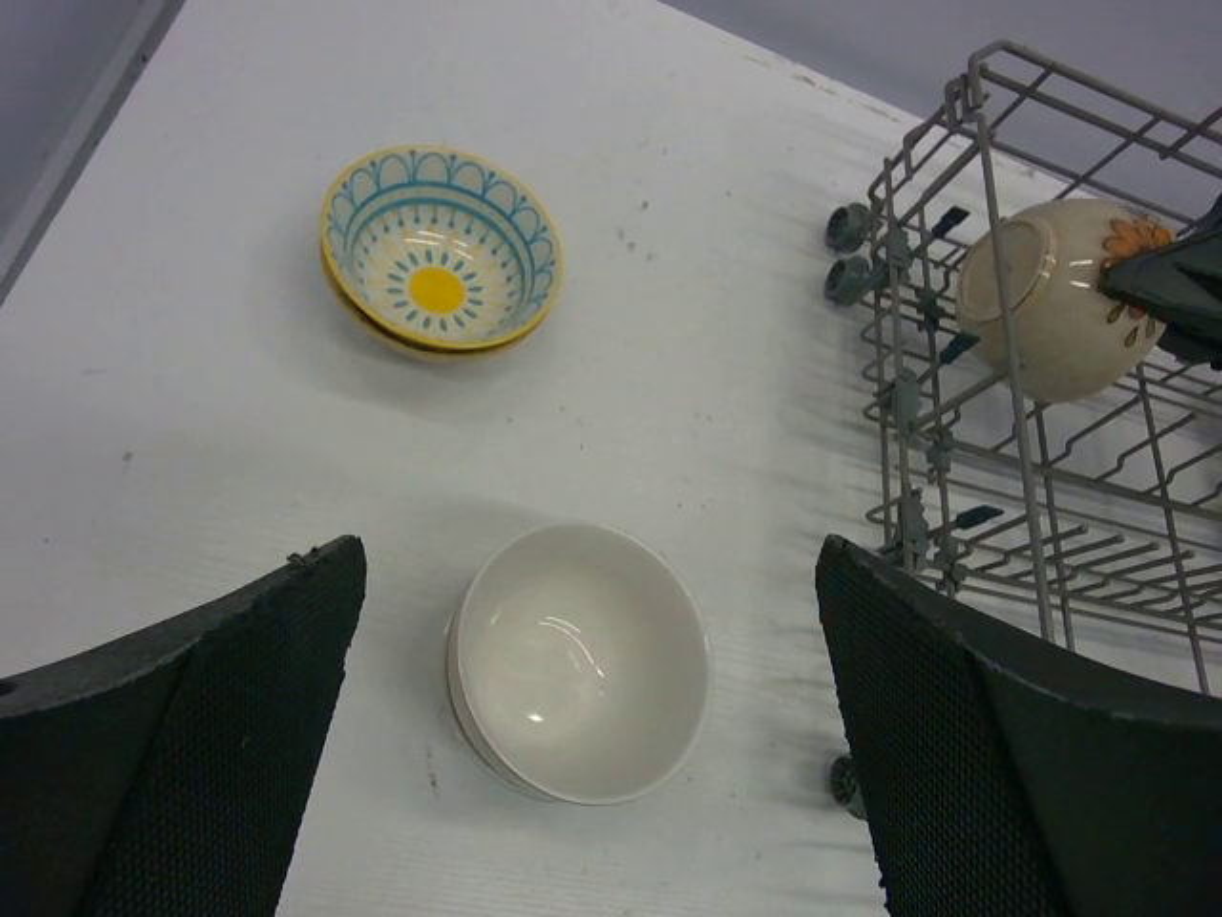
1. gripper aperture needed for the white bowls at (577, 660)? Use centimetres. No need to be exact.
About 11 cm.
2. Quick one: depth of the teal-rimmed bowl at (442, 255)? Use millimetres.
The depth is 421 mm.
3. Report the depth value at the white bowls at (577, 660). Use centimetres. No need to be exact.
37 cm.
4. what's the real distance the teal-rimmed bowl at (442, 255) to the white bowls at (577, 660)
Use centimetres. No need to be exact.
About 24 cm, straight-line.
